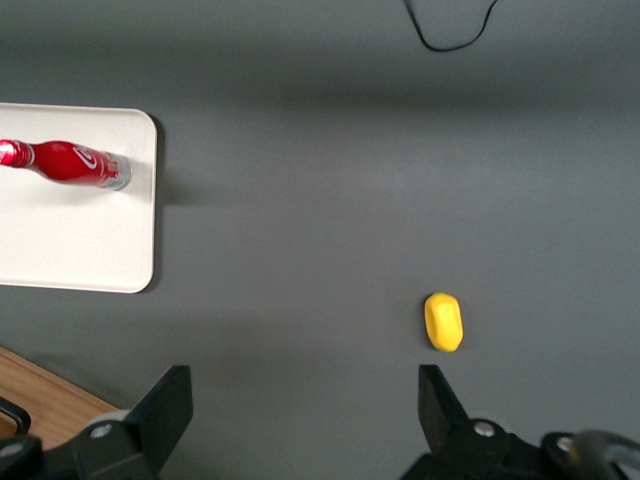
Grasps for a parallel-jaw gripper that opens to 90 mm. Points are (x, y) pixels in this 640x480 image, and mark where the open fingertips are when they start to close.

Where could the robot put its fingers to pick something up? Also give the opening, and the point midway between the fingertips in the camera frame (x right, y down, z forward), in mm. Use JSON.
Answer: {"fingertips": [[418, 320], [464, 318]], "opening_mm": 64, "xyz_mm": [165, 112, 544]}

